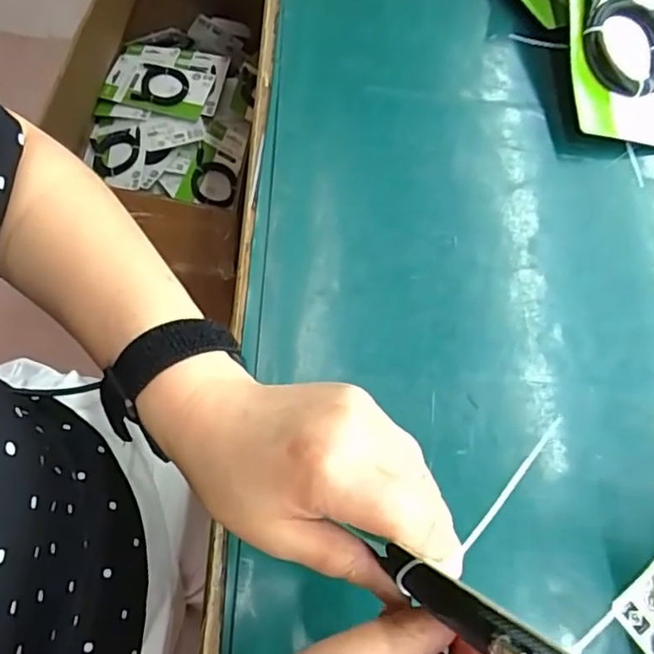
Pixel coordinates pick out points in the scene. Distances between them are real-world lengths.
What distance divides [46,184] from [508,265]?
0.308 meters

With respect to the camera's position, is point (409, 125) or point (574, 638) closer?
point (574, 638)

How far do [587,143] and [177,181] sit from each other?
0.682 m

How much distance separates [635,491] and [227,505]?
0.914ft

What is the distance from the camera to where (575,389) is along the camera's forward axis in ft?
1.325

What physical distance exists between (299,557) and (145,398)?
0.096 metres

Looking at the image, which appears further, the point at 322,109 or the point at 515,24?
the point at 515,24

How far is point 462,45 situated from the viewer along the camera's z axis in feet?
1.683

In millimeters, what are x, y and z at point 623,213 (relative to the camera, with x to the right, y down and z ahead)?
(219, -83, 471)

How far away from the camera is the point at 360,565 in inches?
9.11

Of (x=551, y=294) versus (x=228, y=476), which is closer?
(x=228, y=476)

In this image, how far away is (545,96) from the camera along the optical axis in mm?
502

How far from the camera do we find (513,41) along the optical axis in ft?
1.705

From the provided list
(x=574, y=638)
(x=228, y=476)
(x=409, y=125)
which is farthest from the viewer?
(x=409, y=125)

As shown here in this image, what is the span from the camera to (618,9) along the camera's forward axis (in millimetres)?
510

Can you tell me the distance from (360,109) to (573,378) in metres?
0.254

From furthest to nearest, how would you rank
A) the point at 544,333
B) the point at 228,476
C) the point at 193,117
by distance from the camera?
1. the point at 193,117
2. the point at 544,333
3. the point at 228,476

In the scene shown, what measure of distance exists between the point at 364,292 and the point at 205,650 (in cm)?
24.2

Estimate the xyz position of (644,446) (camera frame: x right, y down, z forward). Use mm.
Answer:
(201, 77, 395)

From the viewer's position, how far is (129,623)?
37.8cm

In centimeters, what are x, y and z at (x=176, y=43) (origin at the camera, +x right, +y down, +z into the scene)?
(-27.9, -51.7, 108.9)

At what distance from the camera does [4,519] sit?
23.3 cm

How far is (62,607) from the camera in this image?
12.00 inches
